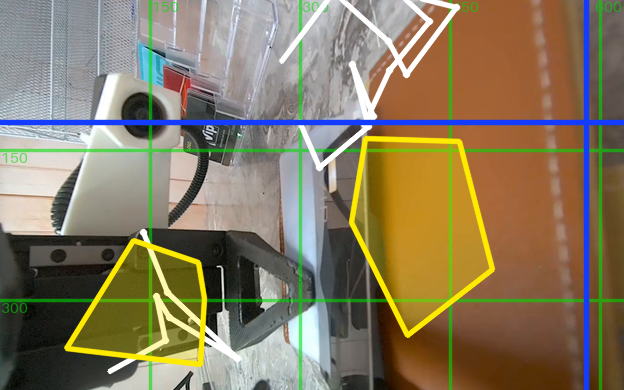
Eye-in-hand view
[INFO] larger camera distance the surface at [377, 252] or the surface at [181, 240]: surface at [181, 240]
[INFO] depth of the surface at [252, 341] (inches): 7
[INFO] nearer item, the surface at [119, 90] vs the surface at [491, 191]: surface at [491, 191]
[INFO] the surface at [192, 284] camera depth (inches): 7
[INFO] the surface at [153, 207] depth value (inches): 7
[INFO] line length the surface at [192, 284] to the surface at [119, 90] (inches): 4
